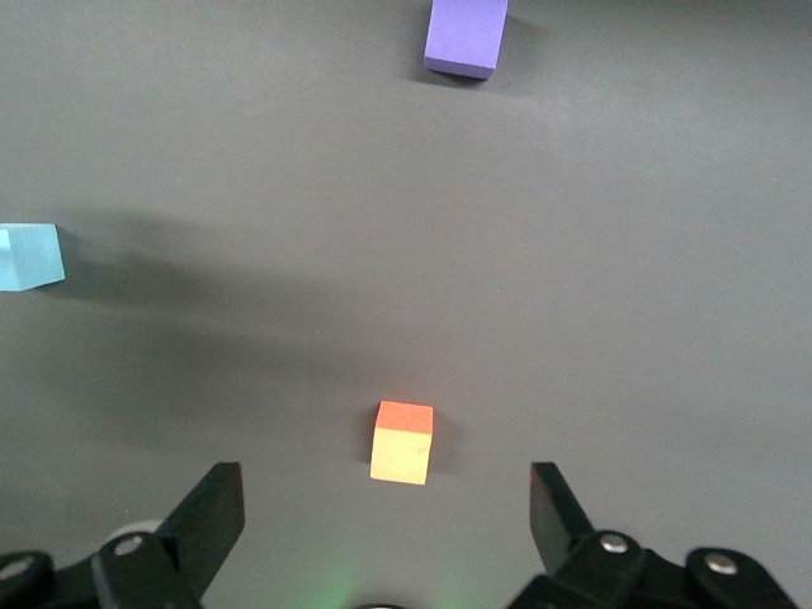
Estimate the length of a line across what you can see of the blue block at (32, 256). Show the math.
Physical size: about 6.7 cm
Endpoints: (32, 223), (32, 288)
Apparent size = 288 - 223 = 65 px
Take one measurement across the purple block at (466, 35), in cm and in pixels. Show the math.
Physical size: about 6.2 cm
Endpoints: (427, 29), (501, 41)
Apparent size = sqrt((501 - 427)^2 + (41 - 29)^2) = 75 px
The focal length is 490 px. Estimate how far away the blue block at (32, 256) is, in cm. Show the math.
Distance from the camera = focal length * physical size / apparent size = 490 * 6.7 / 65 = 50.5 cm
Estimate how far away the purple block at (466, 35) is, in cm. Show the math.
Distance from the camera = focal length * physical size / apparent size = 490 * 6.2 / 75 = 40.5 cm
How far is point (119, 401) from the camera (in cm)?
58.1
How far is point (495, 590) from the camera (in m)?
0.627
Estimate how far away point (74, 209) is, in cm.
52.1
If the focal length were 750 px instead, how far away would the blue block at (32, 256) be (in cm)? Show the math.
Distance from the camera = focal length * physical size / apparent size = 750 * 6.7 / 65 = 77.3 cm
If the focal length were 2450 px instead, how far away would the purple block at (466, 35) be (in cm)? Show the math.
Distance from the camera = focal length * physical size / apparent size = 2450 * 6.2 / 75 = 202.5 cm
